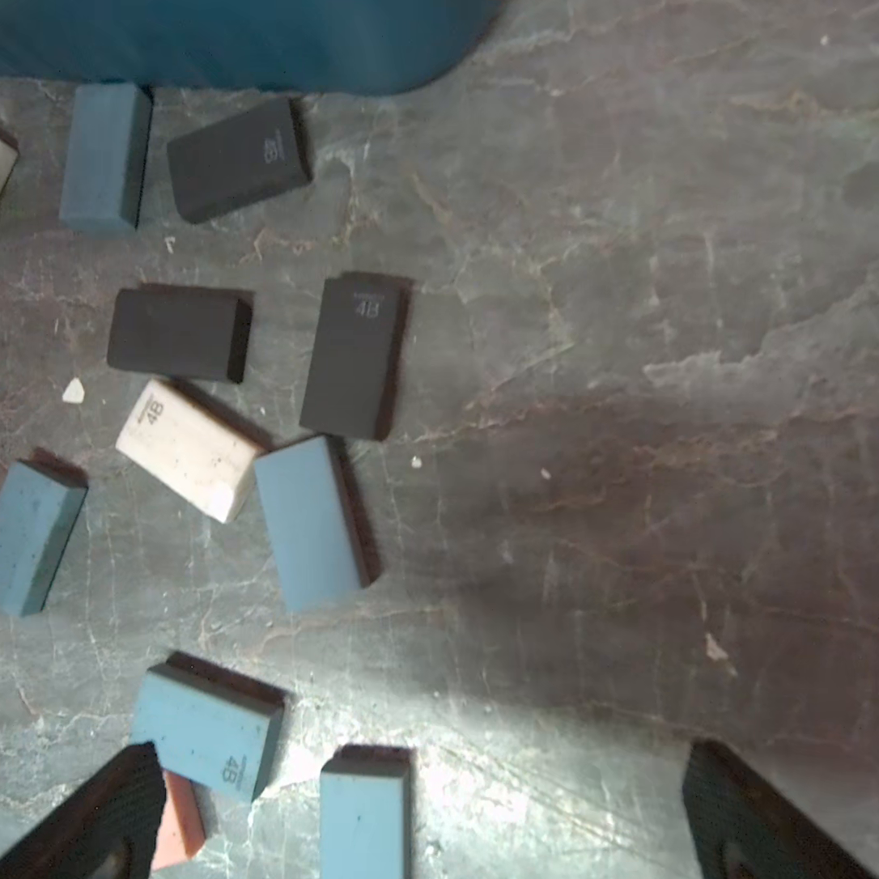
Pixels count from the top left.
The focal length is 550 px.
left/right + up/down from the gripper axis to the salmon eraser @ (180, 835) The gripper should go 0.073 metres to the left and 0.077 metres down.
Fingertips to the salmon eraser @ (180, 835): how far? 0.112 metres, roughly.
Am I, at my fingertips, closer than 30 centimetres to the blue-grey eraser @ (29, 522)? yes
